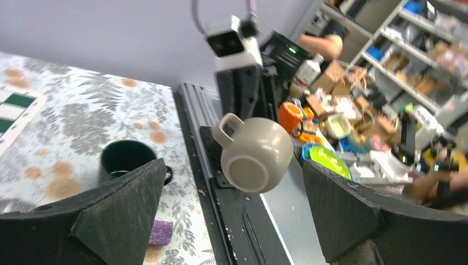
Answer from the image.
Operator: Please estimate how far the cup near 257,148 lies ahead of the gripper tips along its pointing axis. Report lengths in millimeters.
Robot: Looks like 40 mm.
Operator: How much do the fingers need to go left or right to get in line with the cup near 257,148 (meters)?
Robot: I'd say 0.021 m to the right.
